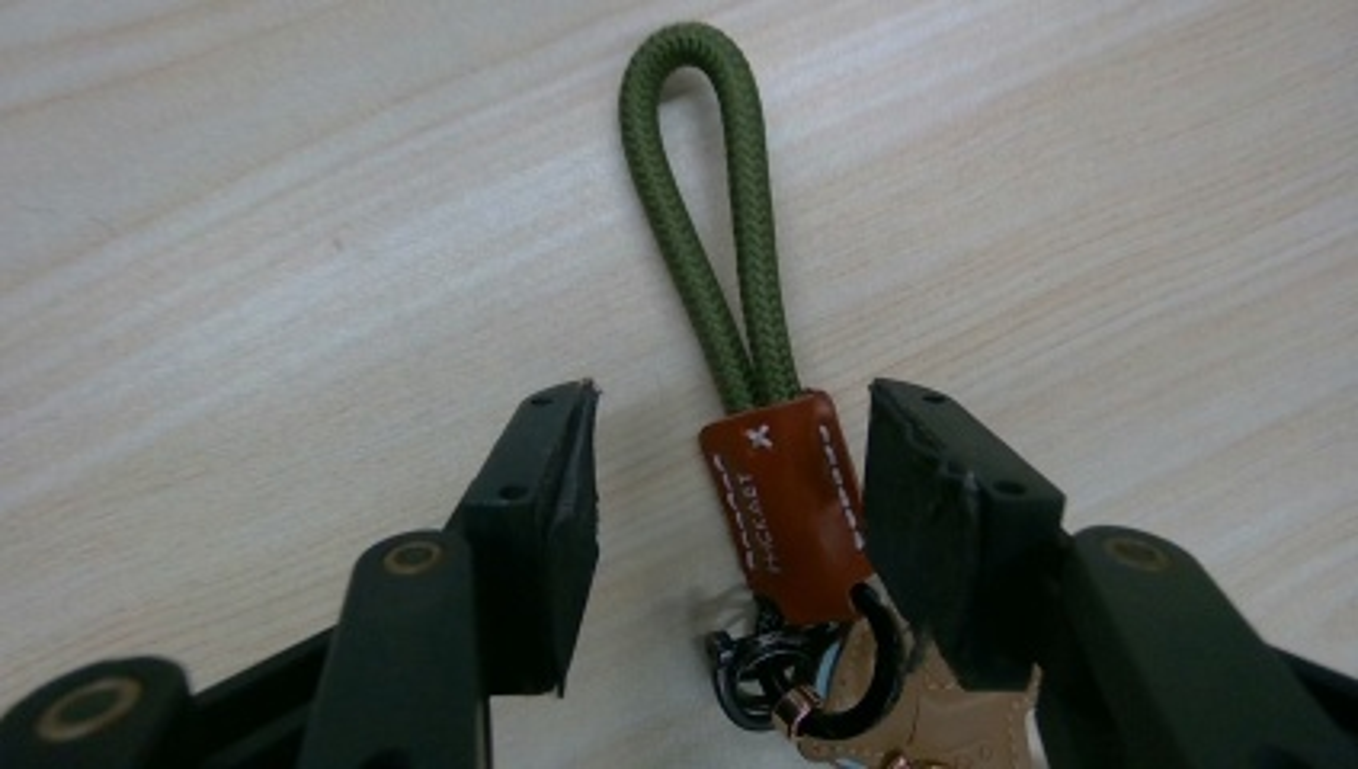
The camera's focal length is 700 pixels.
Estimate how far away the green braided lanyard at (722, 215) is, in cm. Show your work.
Actual size ≈ 2.2 cm
Edge pixels: (651, 226), (771, 209)
Size in the image = √((771 - 651)² + (226 - 209)²) = 121 px
Depth = focal length × actual size / size in the image = 700 × 2.2 / 121 = 12.7 cm
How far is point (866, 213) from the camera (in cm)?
13.3
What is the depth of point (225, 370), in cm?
12.1
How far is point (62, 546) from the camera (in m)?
0.118
